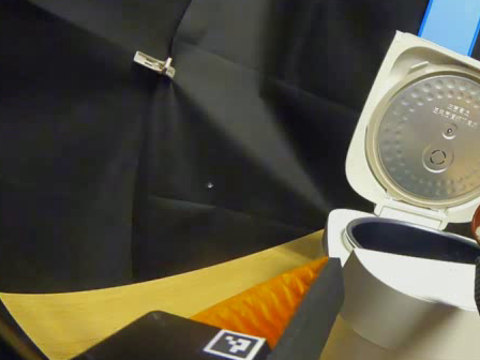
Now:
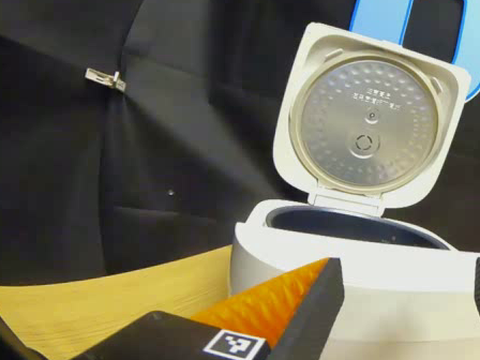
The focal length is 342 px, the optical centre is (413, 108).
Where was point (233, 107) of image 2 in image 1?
[285, 104]
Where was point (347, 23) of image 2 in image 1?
[417, 31]
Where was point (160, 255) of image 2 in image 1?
[190, 249]
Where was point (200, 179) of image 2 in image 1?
[243, 175]
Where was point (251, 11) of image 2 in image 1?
[313, 8]
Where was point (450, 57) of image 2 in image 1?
out of view
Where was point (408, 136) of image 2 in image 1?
out of view
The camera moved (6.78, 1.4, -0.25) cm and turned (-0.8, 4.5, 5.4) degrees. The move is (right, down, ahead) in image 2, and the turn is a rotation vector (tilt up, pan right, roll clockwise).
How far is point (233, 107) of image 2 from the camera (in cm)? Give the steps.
Match in image 1: (285, 104)
Lens distortion: too large to triangulate
Depth ~ 67.7 cm
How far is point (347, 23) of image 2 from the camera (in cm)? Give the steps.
Match in image 1: (417, 31)
Lens distortion: too large to triangulate
Depth ~ 65.6 cm
